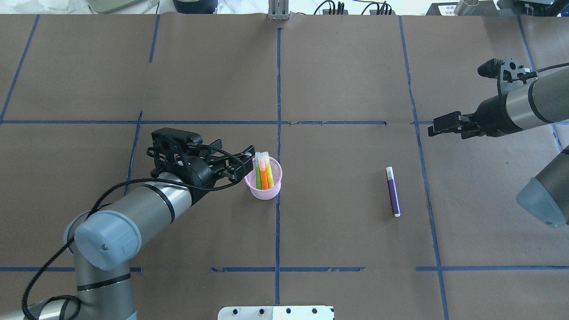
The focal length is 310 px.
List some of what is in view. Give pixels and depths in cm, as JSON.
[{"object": "orange black connector strip", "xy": [330, 11], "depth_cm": 113.2}, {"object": "aluminium frame post", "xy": [277, 10], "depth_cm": 99.2}, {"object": "small metal cup", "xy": [464, 7], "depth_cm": 107.3}]
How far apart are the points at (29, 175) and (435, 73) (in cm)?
120.5
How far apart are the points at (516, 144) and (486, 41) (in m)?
0.368
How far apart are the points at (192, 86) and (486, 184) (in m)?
0.876
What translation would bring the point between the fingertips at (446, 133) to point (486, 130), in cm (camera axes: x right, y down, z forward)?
1.0, 0.7, -12.6
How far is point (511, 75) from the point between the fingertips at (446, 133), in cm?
17.7
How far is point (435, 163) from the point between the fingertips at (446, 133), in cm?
17.7
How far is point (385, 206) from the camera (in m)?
0.818
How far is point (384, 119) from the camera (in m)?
0.902
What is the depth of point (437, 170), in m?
0.853
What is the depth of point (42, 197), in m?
0.818
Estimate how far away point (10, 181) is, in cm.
82.4
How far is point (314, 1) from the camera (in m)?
1.201
